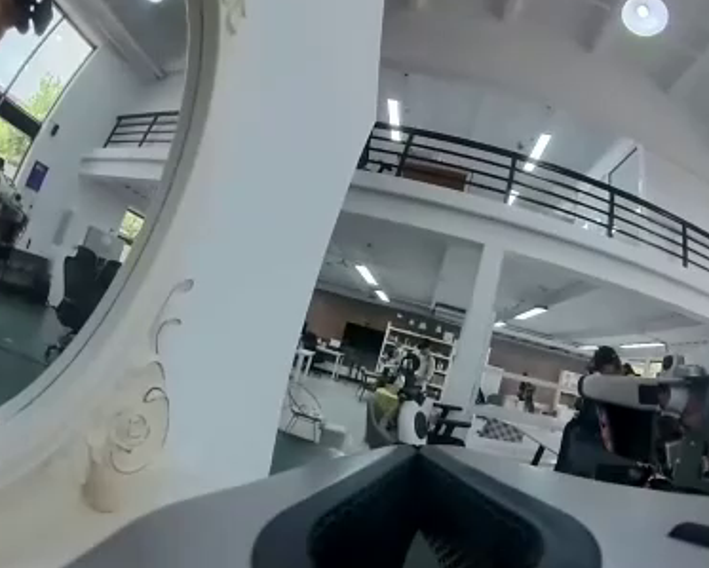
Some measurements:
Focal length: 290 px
Prompt: Between the spot at <240, 426> and the spot at <656, 109>, how much farther out is the latter?
(1) 1.27 m (2) 2.81 m (3) 4.17 m (4) 1.89 m
Response: (4) 1.89 m

Prompt: Which is further into the scene, the spot at <592, 434> or the spot at <681, 367>?
(1) the spot at <592, 434> (2) the spot at <681, 367>
Response: (1) the spot at <592, 434>

Prompt: distance camera the spot at <681, 185>
(1) 2.51 m (2) 1.41 m
Response: (1) 2.51 m

Prompt: In terms of distance from the camera, by what margin does the spot at <398, 120> exceed the spot at <350, 194>?
(1) 4.55 m (2) 2.31 m (3) 8.98 m (4) 17.72 m
Response: (2) 2.31 m

Prompt: What's the straight distance from the spot at <398, 120> over to the spot at <592, 434>?
(1) 11.30 m (2) 5.90 m (3) 3.08 m (4) 1.61 m
Response: (2) 5.90 m

